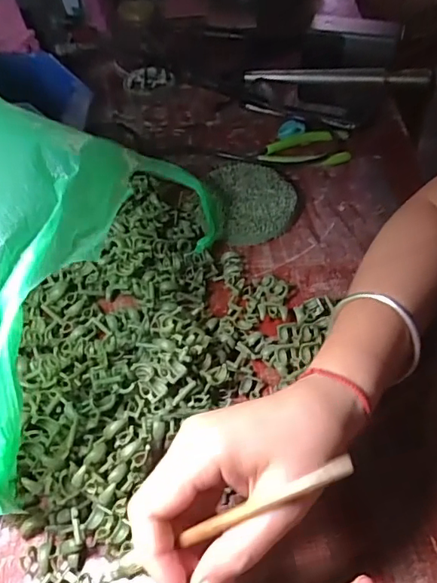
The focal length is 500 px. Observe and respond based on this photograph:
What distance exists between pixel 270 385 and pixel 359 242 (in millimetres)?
187

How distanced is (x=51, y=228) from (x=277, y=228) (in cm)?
26.8

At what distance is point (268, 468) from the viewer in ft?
0.768

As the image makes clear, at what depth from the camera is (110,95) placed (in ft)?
2.307

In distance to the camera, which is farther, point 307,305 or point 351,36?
point 351,36

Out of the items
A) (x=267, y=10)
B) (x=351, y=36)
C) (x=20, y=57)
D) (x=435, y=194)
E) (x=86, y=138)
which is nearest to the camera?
(x=86, y=138)

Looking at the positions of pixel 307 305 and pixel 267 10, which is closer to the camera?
pixel 307 305

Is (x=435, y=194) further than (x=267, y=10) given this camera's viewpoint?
No

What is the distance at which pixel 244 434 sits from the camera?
236mm

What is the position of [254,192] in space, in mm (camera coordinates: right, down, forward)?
(37, -97, 513)

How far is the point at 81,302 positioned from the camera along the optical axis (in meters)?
0.432

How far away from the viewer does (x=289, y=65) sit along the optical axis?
69.7 cm

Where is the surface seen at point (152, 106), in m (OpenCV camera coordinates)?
(-0.084, -0.236, 0.679)

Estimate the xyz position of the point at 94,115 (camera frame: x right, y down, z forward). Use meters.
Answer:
(-0.149, -0.210, 0.639)

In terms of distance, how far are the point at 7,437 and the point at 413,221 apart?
0.999ft

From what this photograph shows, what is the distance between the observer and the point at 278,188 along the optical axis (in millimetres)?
519

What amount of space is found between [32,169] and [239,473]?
7.55 inches

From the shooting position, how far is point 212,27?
813 mm

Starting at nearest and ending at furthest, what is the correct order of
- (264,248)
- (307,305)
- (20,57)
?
(307,305) → (264,248) → (20,57)

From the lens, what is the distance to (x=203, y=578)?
0.754 feet

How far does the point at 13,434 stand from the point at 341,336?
195 mm

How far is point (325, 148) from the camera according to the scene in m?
0.599

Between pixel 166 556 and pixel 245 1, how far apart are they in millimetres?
819
